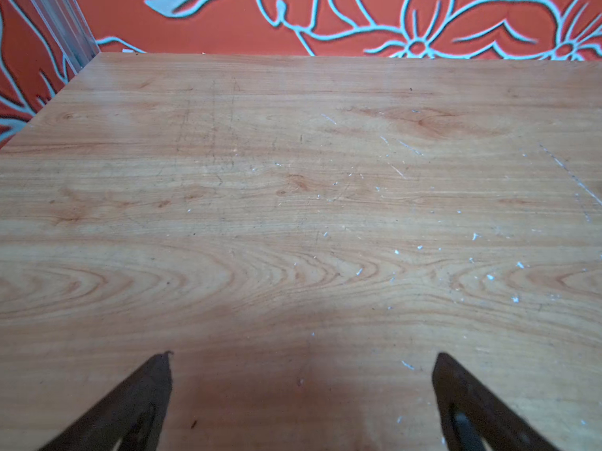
Give me the depth of the spot at (108, 201). Tell me briefly.
Estimated at 8.6 in.
What's the range from the camera to the spot at (340, 60)? Tell me briefly.
Close to 14.8 in.
Where along the depth axis is the spot at (254, 278), counting from the camera? Answer in a sentence.
It's about 7.1 in away.
In this picture, how far from the camera is the spot at (217, 384)? Answer in a sentence.
It's 5.7 in away.
